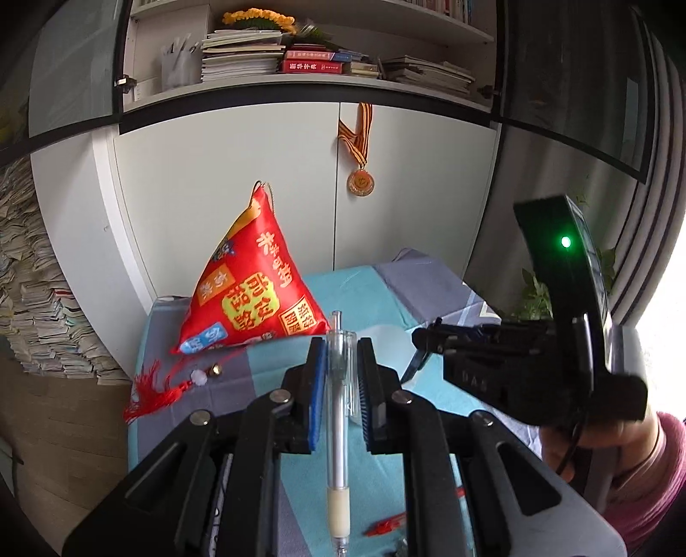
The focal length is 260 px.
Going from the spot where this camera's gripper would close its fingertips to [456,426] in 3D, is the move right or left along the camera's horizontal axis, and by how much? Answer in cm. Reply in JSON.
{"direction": "right", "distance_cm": 3.5}

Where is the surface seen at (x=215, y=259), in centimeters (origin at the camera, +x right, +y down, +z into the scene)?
(-15.1, -2.4, 28.1)

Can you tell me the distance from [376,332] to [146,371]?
317 millimetres

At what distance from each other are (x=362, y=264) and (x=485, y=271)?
513 mm

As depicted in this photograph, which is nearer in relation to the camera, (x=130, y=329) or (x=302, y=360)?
(x=302, y=360)

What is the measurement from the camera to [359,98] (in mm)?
505

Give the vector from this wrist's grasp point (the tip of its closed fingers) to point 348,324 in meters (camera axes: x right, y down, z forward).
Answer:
(0.006, 0.032, 0.256)

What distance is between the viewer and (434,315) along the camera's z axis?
1.333 feet

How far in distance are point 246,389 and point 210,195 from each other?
1.434ft

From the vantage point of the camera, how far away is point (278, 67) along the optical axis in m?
0.435

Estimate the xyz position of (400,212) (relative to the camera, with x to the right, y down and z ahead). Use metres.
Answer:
(0.158, -0.190, 0.714)

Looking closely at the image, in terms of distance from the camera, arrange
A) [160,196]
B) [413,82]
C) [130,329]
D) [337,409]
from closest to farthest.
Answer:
[337,409] < [160,196] < [130,329] < [413,82]

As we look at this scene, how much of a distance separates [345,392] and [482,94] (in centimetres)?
93.5

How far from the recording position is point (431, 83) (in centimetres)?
61.1

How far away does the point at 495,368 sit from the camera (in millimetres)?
107

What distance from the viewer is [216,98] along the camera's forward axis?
16.00 inches

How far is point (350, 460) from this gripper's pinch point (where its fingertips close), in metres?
0.181

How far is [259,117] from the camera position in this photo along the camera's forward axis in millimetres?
454

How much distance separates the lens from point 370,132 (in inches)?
21.67

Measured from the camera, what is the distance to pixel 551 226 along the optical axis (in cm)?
8.6

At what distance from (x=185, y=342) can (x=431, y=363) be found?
309 millimetres

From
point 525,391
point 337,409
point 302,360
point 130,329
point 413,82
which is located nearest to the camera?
point 525,391

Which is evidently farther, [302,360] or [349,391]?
[302,360]

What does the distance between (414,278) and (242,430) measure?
1.508 ft

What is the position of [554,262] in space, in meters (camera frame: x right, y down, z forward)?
(0.090, -0.007, 0.086)

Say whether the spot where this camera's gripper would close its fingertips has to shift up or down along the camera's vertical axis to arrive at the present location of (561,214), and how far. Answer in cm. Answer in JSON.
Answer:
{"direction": "up", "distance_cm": 6.2}

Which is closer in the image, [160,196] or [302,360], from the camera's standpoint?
[302,360]
